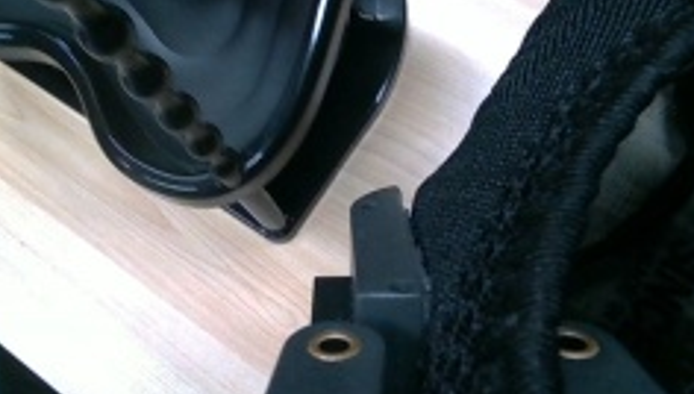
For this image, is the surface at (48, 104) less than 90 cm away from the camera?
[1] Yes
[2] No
1
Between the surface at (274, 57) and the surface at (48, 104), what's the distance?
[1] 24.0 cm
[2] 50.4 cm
1
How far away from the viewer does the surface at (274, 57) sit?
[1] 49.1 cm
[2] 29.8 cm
2
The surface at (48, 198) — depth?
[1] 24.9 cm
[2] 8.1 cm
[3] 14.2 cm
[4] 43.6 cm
4
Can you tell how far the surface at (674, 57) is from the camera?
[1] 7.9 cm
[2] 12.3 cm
1
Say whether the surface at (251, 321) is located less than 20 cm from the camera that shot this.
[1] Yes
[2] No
2
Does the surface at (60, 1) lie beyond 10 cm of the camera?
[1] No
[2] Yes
2
